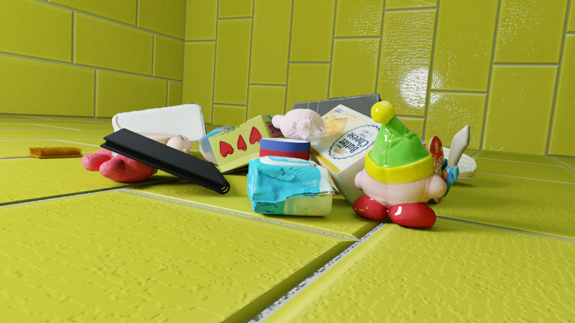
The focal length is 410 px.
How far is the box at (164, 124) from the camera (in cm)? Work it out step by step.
Edge pixels: (114, 130), (203, 118)
Actual size ~ 21.4 cm
Size in pixels = sqrt((203 - 114)**2 + (130 - 118)**2) = 90 px
Depth = focal length * actual size / size in pixels = 410 * 21.4 / 90 = 97.5 cm
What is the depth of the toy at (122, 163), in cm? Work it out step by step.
Edge pixels: (86, 155), (147, 178)
Actual size ~ 9.5 cm
Size in pixels = sqrt((147 - 86)**2 + (178 - 155)**2) = 65 px
Depth = focal length * actual size / size in pixels = 410 * 9.5 / 65 = 59.9 cm
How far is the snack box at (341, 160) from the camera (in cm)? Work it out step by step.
Edge pixels: (368, 116), (347, 200)
Actual size ~ 13.2 cm
Size in pixels = sqrt((368 - 347)**2 + (200 - 116)**2) = 87 px
Depth = focal length * actual size / size in pixels = 410 * 13.2 / 87 = 62.2 cm
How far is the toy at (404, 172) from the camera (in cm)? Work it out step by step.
Edge pixels: (390, 102), (357, 213)
Actual size ~ 12.8 cm
Size in pixels = sqrt((390 - 357)**2 + (213 - 102)**2) = 116 px
Depth = focal length * actual size / size in pixels = 410 * 12.8 / 116 = 45.2 cm
